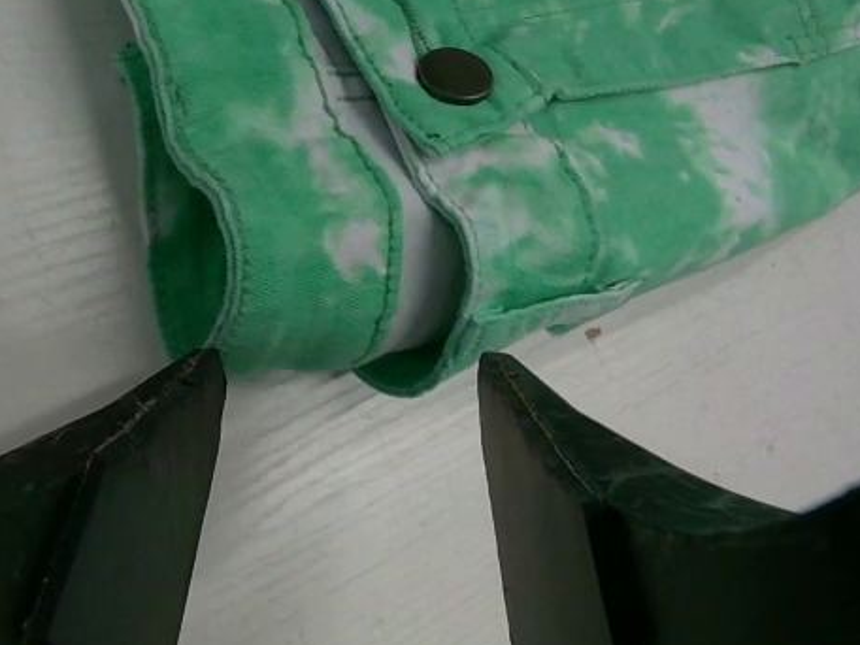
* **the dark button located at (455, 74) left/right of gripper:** right
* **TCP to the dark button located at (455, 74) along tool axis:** 7 cm
